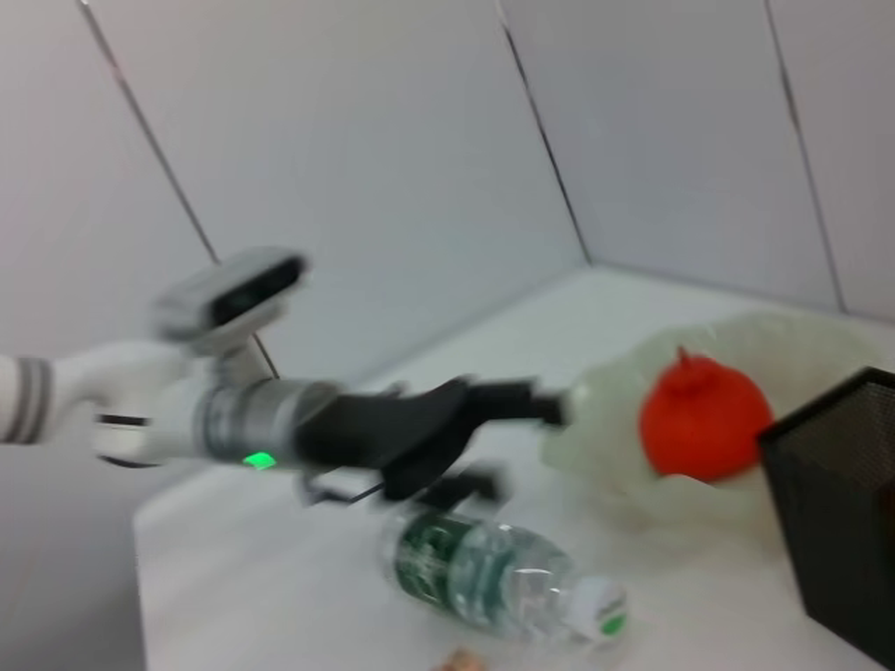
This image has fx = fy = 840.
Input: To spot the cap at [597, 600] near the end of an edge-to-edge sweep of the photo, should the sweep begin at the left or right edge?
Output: left
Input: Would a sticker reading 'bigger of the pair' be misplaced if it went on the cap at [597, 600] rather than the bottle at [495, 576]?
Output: yes
